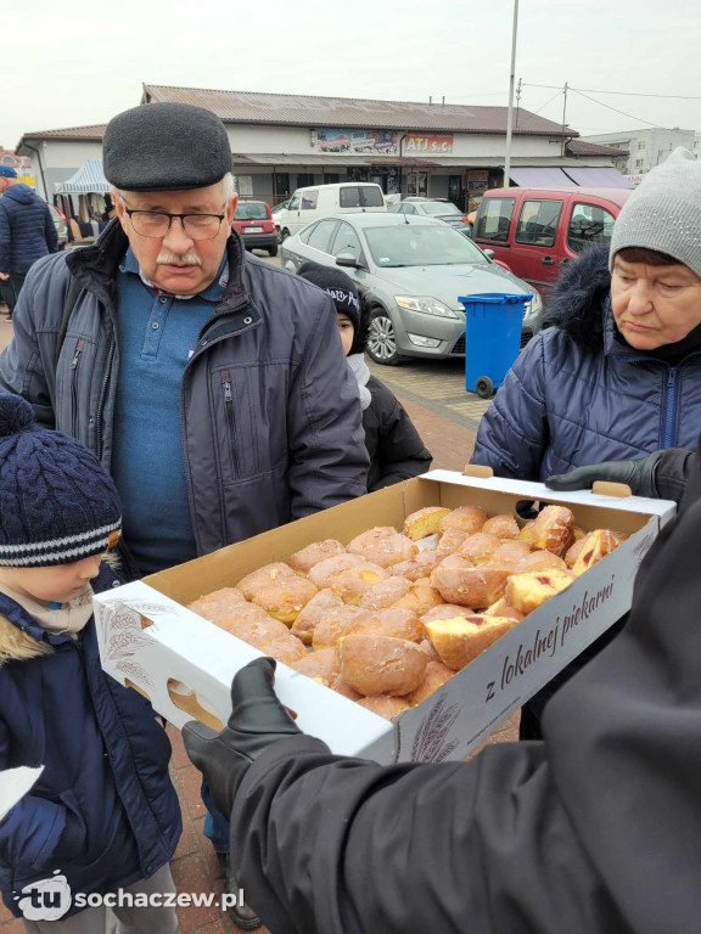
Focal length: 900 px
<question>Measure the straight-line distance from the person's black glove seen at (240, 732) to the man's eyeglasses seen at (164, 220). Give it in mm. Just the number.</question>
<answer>745</answer>
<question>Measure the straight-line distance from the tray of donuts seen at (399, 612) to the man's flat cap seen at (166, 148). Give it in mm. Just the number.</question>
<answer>673</answer>
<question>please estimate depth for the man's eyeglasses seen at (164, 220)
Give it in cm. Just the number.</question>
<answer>122.7</answer>
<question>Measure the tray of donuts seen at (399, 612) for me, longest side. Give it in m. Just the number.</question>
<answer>0.632</answer>
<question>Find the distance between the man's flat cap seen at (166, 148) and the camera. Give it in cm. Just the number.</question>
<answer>117.8</answer>
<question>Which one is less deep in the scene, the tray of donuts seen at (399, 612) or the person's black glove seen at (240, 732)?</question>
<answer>person's black glove</answer>
